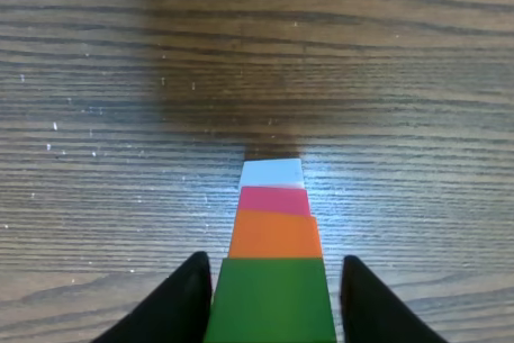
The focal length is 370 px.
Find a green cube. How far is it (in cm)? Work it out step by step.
Pixel: (270, 318)
Endpoints: (212, 308), (330, 308)
Span in pixels = 330 - 212 = 118 px
Real span ≈ 2.4 cm
Distance = focal length × real span / span in pixels = 370 × 2.4 / 118 = 7.5 cm
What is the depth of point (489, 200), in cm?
17.4
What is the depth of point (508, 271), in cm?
18.8
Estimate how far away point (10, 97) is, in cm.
15.8
